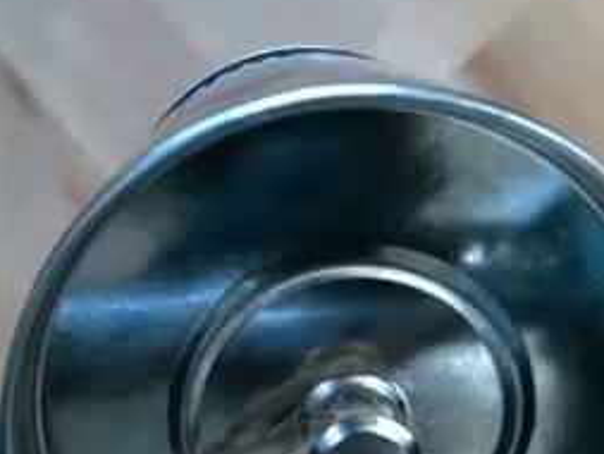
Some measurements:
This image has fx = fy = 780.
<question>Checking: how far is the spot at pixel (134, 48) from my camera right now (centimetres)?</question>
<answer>23.2cm</answer>
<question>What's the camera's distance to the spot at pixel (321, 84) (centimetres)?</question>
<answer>7.3cm</answer>
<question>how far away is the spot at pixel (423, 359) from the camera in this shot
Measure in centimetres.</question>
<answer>8.1cm</answer>
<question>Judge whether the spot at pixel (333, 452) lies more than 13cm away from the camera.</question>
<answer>no</answer>
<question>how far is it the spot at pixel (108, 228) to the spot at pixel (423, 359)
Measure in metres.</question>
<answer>0.035m</answer>
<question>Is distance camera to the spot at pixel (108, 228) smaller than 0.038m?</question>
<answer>no</answer>
